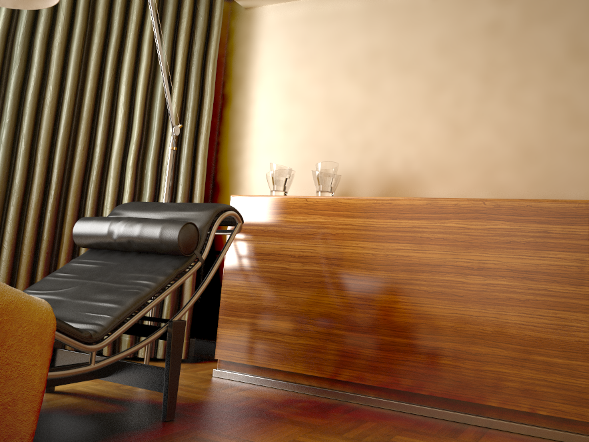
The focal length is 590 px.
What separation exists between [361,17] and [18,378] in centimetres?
255

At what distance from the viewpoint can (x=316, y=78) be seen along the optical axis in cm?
338

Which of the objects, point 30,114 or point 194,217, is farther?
point 30,114

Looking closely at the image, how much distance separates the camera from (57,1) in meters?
2.02

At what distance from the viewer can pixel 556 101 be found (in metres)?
2.74

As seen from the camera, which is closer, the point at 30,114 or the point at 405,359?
the point at 405,359

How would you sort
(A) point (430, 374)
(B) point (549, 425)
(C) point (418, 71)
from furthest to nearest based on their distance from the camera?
1. (C) point (418, 71)
2. (A) point (430, 374)
3. (B) point (549, 425)

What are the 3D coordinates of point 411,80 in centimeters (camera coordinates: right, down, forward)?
(63, -76, 310)

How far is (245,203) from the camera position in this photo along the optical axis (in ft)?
9.84

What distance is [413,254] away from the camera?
8.39 feet

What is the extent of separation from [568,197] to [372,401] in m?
1.28

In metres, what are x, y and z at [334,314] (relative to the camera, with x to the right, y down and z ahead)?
(0.18, 0.42, 2.71)

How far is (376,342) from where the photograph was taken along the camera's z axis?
2.60 m

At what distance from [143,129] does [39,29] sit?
777mm

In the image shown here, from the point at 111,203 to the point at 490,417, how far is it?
2.19m

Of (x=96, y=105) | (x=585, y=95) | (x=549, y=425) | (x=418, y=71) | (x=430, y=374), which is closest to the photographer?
(x=549, y=425)

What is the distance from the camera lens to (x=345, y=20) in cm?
333

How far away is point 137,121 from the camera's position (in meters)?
3.35

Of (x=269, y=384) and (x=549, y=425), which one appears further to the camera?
(x=269, y=384)

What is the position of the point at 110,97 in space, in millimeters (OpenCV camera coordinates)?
(-1050, -706, 3332)

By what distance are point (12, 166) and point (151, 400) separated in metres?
1.58

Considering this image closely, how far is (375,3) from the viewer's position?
3249mm

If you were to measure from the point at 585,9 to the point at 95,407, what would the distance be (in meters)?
2.76
